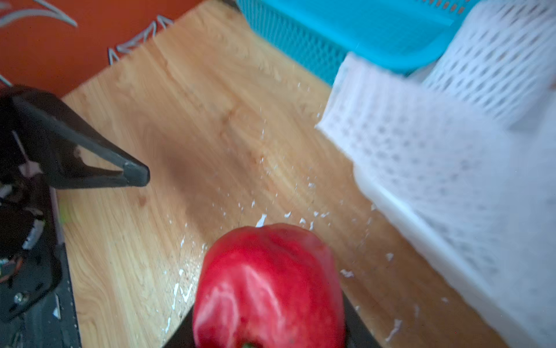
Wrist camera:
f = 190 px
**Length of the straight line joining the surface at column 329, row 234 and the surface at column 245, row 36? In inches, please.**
I'd say 14.7 inches.

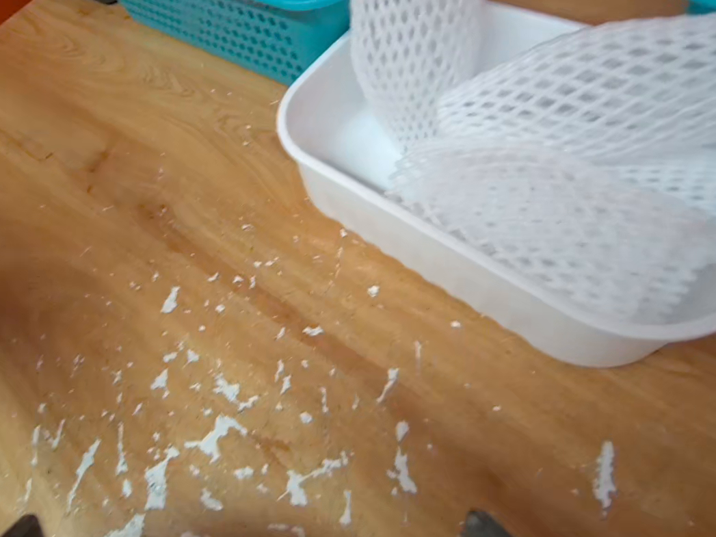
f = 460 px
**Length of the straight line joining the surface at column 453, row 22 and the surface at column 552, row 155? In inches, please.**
I'd say 3.7 inches.

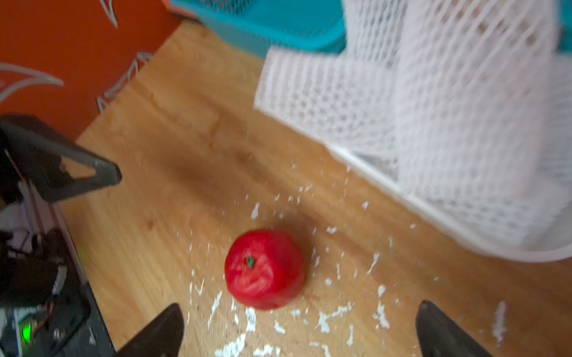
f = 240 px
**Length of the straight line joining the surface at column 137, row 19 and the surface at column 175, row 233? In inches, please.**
I'd say 20.2 inches.

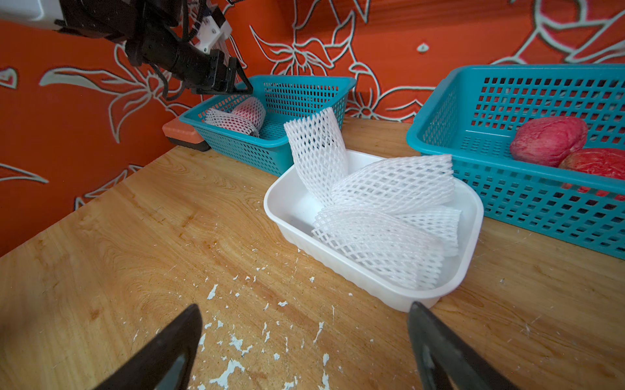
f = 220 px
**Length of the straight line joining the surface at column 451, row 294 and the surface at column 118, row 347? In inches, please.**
I'd say 15.6 inches.

